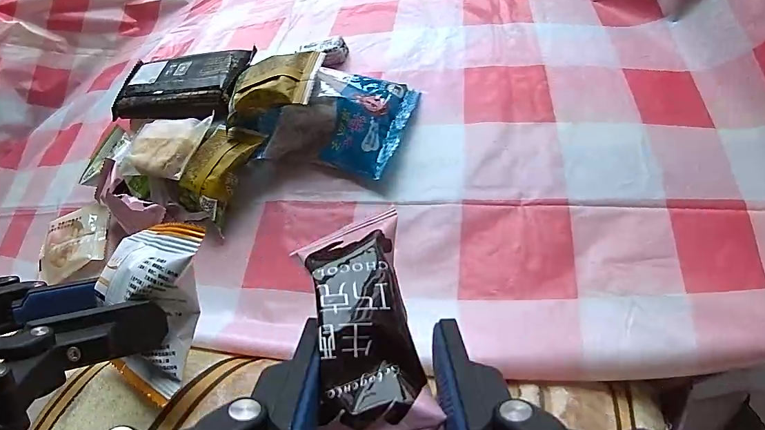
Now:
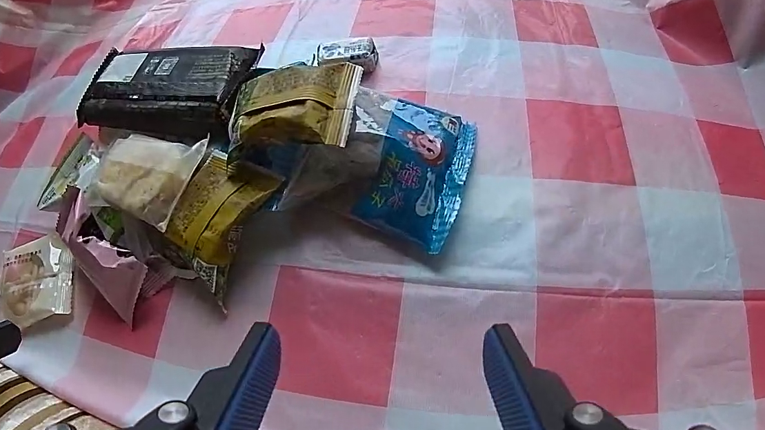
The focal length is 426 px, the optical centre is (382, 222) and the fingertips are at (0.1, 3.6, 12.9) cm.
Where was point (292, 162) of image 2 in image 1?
[273, 124]
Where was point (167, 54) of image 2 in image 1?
[183, 60]
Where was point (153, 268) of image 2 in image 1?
[170, 213]
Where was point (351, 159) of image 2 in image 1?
[314, 118]
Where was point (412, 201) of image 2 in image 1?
[358, 142]
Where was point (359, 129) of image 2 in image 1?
[320, 94]
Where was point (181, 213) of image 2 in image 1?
[192, 167]
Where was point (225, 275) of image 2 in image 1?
[223, 209]
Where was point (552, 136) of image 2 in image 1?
[484, 92]
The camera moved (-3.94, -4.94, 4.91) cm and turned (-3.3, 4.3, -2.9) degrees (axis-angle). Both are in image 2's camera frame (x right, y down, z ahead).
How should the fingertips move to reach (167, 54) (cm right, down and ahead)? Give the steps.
In image 1: (183, 60)
Lens distortion: too large to triangulate
Depth ≈ 22.7 cm
Right of the camera ≈ -13.5 cm
Down from the camera ≈ -10.4 cm
From the fingertips = (right, down, depth) − fingertips = (-13.5, -10.4, 22.7) − (0.1, 3.6, 12.9) = (-13.6, -14.0, 9.8) cm
Between the fingers? no
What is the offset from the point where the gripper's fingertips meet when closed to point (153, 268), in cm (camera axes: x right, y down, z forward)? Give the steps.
In image 1: (170, 213)
Lens distortion: too large to triangulate
Depth ≈ 18.9 cm
Right of the camera ≈ -11.4 cm
Down from the camera ≈ 2.3 cm
From the fingertips = (right, down, depth) − fingertips = (-11.4, 2.3, 18.9) − (0.1, 3.6, 12.9) = (-11.5, -1.3, 6.0) cm
Between the fingers? no
